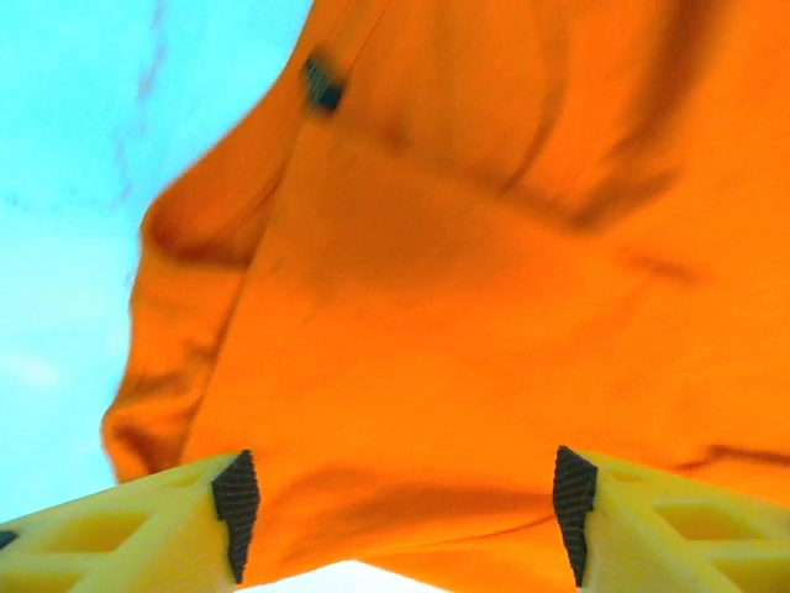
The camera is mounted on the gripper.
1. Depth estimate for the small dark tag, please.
163 millimeters.
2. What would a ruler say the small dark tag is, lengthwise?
20 millimeters.
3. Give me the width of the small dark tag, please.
12 millimeters.
